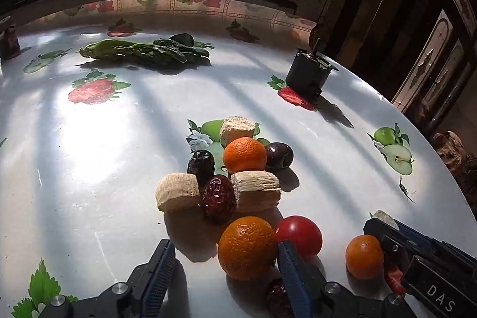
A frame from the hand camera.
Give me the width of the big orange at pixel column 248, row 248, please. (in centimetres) 3.0 centimetres
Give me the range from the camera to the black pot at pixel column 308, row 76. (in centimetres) 28.1 centimetres
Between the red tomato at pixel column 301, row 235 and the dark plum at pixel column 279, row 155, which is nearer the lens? the red tomato
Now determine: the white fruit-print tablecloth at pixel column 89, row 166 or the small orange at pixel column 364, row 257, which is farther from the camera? the white fruit-print tablecloth
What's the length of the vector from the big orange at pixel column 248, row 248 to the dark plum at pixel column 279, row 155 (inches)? 3.7 inches
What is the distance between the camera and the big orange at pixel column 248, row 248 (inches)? 4.1 inches
